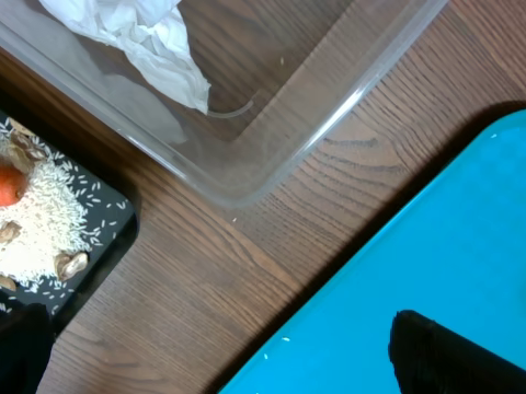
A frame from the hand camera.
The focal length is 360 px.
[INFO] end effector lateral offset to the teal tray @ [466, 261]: Right 20 cm
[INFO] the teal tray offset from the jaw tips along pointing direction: 17 cm
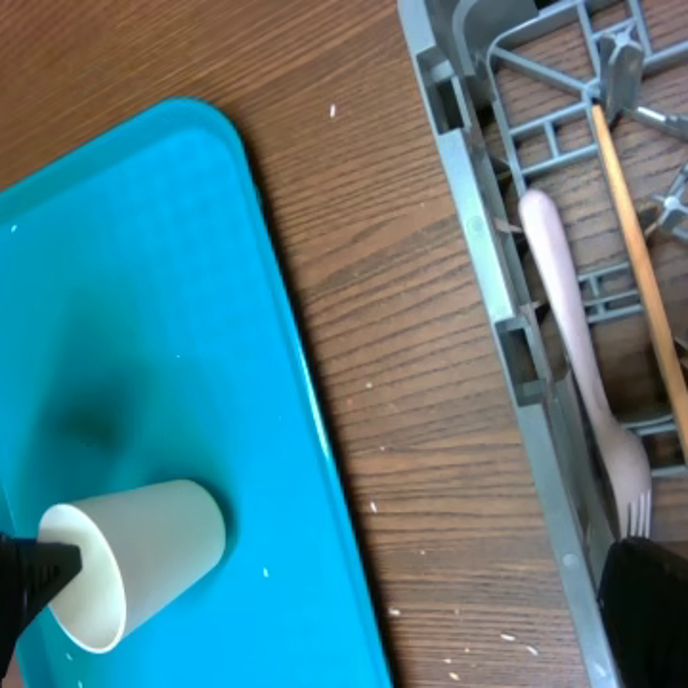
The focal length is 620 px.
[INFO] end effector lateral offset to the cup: Left 9 cm
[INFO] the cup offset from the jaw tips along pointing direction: 18 cm
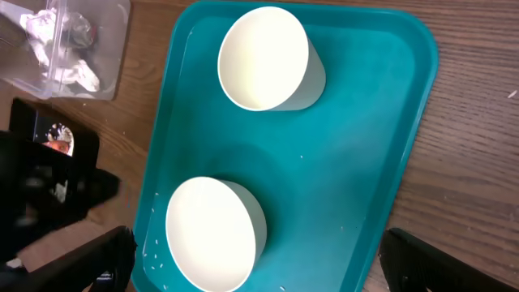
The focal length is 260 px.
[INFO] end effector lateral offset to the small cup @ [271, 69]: Right 1 cm
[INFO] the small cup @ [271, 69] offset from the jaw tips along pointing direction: 13 cm
